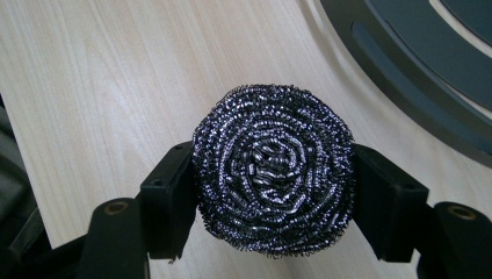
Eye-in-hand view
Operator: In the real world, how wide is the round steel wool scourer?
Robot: 52 mm, roughly.
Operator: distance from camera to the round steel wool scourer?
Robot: It's 81 mm away.
